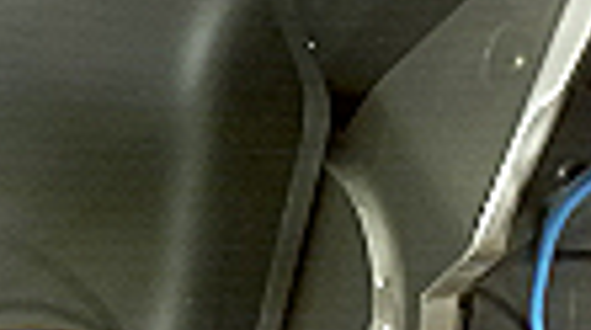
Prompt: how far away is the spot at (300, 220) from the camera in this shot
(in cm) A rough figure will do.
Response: 18

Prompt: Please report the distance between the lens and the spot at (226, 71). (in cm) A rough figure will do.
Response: 19

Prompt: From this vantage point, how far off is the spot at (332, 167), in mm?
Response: 177

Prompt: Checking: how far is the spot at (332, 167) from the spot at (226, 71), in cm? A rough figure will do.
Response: 6

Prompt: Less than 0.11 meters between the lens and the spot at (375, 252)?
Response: no

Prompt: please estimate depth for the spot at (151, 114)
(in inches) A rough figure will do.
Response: 7

